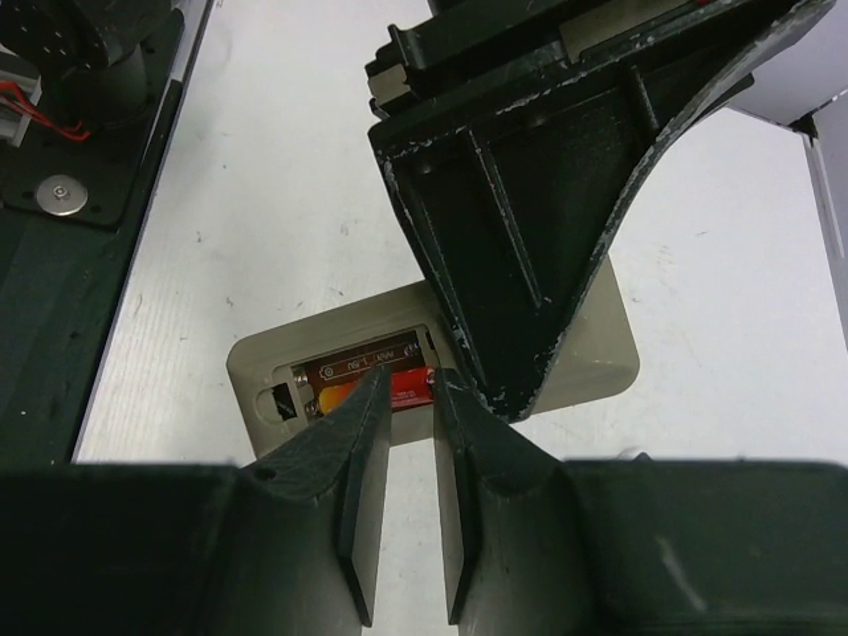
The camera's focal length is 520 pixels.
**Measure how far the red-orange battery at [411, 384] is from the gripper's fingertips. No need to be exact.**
approx. 8mm

